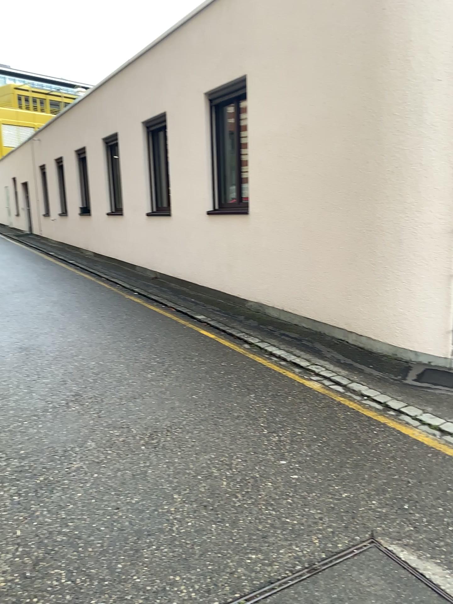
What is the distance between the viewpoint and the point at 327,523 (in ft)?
8.05

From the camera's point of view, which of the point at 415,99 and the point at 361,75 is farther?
the point at 361,75

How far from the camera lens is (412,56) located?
4.39 m

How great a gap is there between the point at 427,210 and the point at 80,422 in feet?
11.2

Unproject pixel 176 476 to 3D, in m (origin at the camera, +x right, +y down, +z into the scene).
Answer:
(-0.28, 1.03, 2.85)

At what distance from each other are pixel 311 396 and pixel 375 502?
4.85ft

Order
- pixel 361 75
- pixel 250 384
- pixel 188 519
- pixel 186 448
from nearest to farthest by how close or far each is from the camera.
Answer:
pixel 188 519
pixel 186 448
pixel 250 384
pixel 361 75

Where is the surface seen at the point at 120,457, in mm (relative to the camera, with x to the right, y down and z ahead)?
(-637, 983, 3037)

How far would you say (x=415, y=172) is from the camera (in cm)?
451

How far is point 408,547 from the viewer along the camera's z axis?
7.54 ft

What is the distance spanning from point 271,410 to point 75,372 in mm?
1811

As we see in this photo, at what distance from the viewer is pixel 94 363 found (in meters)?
4.70

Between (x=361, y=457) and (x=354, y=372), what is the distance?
154 cm

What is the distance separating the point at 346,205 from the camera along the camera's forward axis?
16.4 feet

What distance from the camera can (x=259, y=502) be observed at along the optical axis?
2.62 meters

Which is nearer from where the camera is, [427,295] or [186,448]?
[186,448]

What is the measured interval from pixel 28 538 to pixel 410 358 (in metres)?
3.63

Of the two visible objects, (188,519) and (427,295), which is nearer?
(188,519)

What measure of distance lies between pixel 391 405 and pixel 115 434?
2101 mm

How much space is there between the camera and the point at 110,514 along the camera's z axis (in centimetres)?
249

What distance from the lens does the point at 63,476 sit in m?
2.82

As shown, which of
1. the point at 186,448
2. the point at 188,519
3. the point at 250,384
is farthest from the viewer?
the point at 250,384

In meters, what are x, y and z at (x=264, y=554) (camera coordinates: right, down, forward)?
(0.17, 1.15, 2.23)
